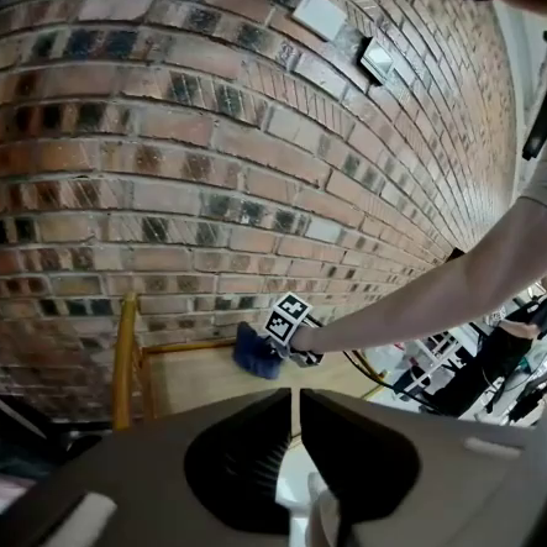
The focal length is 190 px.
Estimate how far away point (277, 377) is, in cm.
46.4
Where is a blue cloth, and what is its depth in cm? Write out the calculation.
Position in the image: (253, 353)
Edge pixels: (235, 338), (277, 374)
Size in pixels = sqrt((277 - 235)^2 + (374 - 338)^2) = 55 px
Real size: about 14.2 cm
Depth = focal length * real size / size in pixels = 190 * 14.2 / 55 = 49.1 cm
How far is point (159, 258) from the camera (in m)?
0.32
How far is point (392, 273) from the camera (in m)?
0.84
